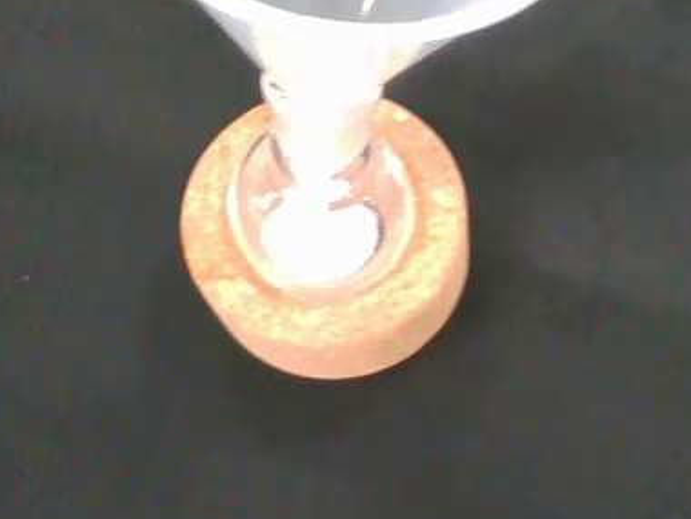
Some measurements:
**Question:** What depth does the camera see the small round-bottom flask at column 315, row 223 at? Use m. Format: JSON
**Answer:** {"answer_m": 0.292}

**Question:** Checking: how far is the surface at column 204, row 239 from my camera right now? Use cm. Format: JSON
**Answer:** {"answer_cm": 31.3}

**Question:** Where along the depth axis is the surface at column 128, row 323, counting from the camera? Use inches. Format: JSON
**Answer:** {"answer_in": 13.2}

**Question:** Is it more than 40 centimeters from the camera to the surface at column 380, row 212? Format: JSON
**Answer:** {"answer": false}

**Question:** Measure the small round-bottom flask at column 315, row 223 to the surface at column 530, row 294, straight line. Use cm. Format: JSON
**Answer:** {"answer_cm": 7.3}

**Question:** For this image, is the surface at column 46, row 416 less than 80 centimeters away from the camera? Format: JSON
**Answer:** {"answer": true}

